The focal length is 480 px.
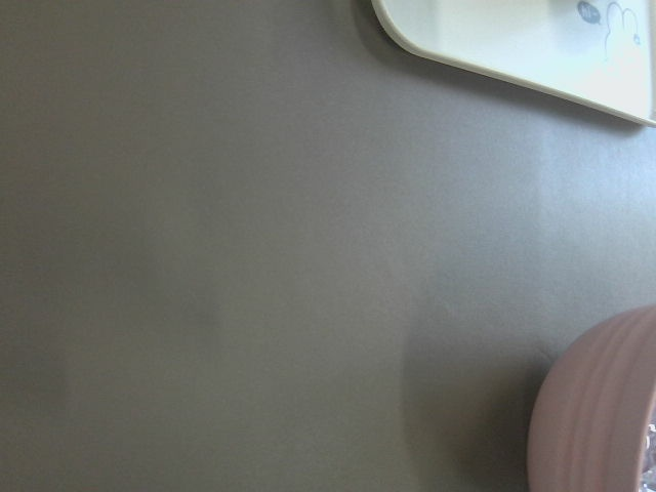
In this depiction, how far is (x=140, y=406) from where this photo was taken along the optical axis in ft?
0.672

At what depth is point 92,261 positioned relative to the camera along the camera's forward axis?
0.200 meters

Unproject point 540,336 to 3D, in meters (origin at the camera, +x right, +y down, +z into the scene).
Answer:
(0.144, 0.060, 0.324)

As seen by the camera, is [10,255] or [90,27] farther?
[90,27]

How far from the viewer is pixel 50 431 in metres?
0.188

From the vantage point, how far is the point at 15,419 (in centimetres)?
18.3

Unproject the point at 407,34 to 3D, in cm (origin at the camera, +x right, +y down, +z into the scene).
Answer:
(4.6, -12.6, 28.1)

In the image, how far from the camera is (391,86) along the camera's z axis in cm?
28.1

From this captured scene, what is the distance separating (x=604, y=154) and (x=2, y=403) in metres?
0.412

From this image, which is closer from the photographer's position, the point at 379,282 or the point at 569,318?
the point at 379,282

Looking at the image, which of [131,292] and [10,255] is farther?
[131,292]

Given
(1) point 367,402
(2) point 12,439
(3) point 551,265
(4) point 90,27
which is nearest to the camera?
(2) point 12,439

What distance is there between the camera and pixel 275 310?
0.775 feet

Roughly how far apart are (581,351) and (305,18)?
0.250 m

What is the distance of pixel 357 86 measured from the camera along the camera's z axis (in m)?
0.269

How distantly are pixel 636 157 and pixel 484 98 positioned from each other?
0.558ft

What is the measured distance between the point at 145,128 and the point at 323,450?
17.8cm

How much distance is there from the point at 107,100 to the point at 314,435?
18.5 cm

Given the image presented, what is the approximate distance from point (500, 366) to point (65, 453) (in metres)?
0.244

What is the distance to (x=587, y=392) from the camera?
0.264m

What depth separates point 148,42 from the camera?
217 mm

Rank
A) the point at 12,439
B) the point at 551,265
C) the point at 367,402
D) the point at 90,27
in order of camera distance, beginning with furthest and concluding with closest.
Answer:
the point at 551,265
the point at 367,402
the point at 90,27
the point at 12,439

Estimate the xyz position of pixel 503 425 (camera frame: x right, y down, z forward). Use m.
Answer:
(0.111, 0.112, 0.302)
